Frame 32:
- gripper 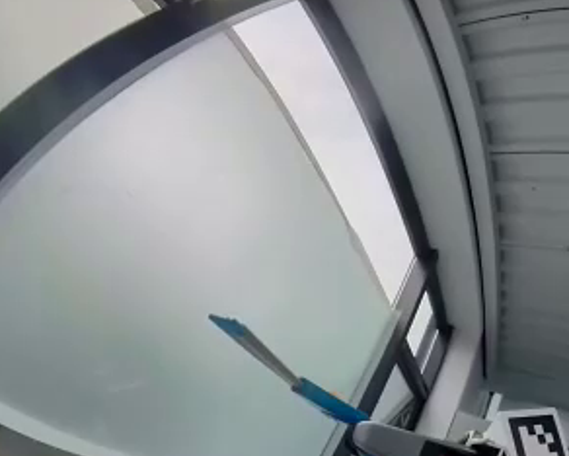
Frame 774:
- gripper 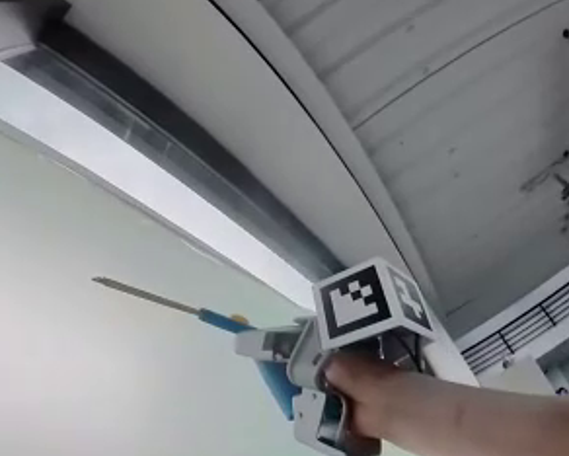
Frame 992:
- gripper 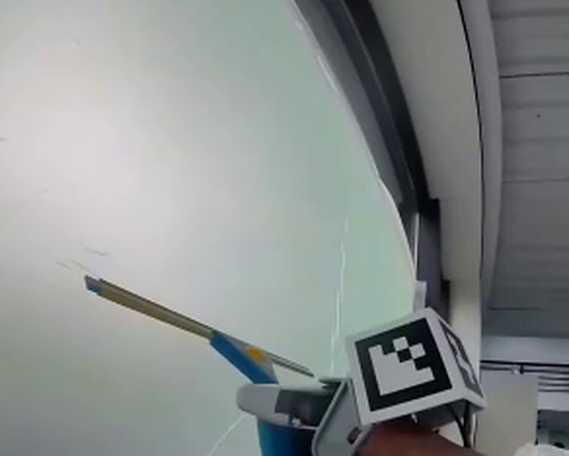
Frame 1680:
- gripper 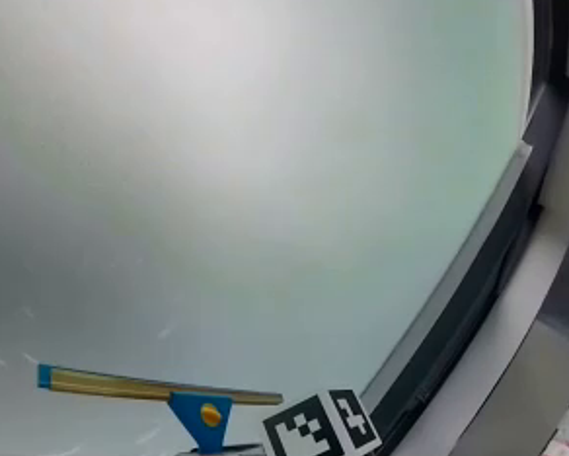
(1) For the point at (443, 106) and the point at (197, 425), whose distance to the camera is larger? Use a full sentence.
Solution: Given the point at (443, 106) and the point at (197, 425), the farther one from the lens is the point at (443, 106).
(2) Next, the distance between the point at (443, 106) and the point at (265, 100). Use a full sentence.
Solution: Between the point at (443, 106) and the point at (265, 100), the distance is 35 centimetres.
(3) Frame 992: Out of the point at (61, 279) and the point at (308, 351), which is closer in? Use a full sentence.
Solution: Of the point at (61, 279) and the point at (308, 351), the camera is closer to the point at (61, 279).
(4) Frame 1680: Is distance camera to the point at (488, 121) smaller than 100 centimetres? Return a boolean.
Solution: True
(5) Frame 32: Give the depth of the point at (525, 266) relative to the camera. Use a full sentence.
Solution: Looking through the camera, the point at (525, 266) is about 187 centimetres away.
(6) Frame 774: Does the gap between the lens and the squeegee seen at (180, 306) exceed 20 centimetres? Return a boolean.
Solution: True
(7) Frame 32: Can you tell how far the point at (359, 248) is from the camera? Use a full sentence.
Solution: The distance between the lens and the point at (359, 248) is 142 centimetres.
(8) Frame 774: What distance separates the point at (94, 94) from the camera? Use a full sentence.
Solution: From where the picture was taken, the point at (94, 94) is about 78 centimetres away.
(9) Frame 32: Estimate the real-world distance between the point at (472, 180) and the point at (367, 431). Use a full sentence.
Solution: Measured point to point, the point at (472, 180) and the point at (367, 431) are 176 centimetres apart.
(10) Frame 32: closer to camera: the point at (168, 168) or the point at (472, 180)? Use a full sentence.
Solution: Weighing the point at (168, 168) against the point at (472, 180) for camera distance, the nearer is the point at (168, 168).
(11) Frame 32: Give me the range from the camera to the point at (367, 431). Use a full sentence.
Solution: The scene depth at the point at (367, 431) is 20 centimetres.
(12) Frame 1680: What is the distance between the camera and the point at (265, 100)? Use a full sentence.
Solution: The point at (265, 100) lies at roughly 25 centimetres from the camera.
